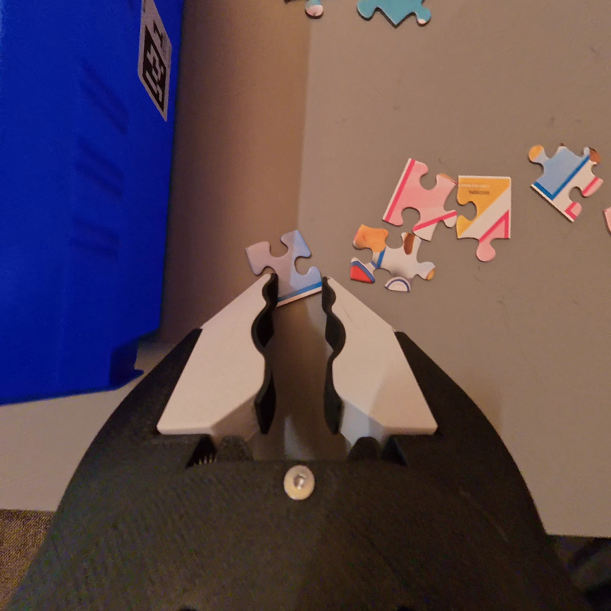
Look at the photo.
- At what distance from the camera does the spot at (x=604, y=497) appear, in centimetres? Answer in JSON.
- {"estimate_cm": 16.9}
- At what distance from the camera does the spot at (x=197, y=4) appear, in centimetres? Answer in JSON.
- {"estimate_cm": 15.1}
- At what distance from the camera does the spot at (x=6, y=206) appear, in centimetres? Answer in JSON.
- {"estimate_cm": 5.5}
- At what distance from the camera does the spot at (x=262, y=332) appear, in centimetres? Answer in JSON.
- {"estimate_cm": 10.1}
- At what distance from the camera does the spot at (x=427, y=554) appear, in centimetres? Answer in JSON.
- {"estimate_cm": 4.2}
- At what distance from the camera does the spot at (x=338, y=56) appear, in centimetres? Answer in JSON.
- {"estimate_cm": 15.7}
